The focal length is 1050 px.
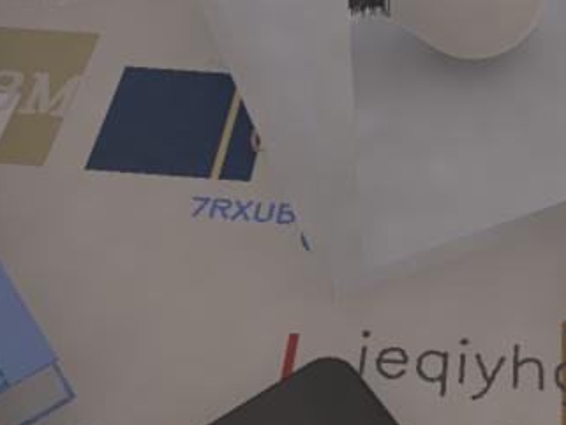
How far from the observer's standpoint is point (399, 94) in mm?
420

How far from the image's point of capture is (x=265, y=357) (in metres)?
0.364

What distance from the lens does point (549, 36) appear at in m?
0.434

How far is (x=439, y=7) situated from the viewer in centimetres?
39.4
